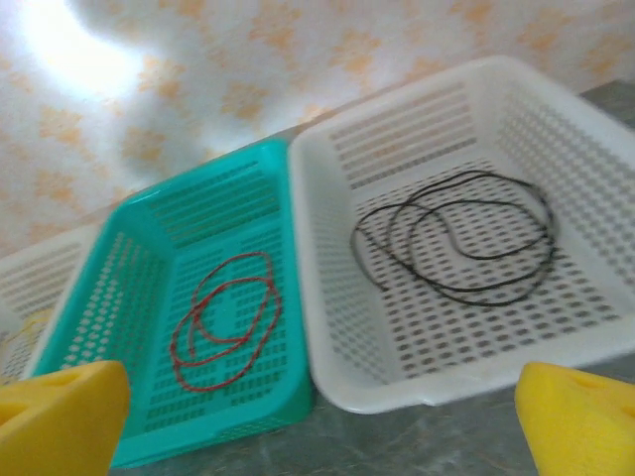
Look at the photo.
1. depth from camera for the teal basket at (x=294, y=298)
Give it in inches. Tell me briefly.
From where the picture was taken, the teal basket at (x=294, y=298) is about 11.5 in away.
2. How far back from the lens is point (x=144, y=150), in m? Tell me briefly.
The range from the camera to point (x=144, y=150) is 0.496 m.
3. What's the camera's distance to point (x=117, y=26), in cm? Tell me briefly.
The camera is separated from point (x=117, y=26) by 40.3 cm.
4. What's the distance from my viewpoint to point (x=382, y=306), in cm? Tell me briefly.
Seen from the camera, point (x=382, y=306) lies at a depth of 37.6 cm.
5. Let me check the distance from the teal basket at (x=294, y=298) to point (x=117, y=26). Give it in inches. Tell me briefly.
The vector from the teal basket at (x=294, y=298) to point (x=117, y=26) has a length of 13.7 in.
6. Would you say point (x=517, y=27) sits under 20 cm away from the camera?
no
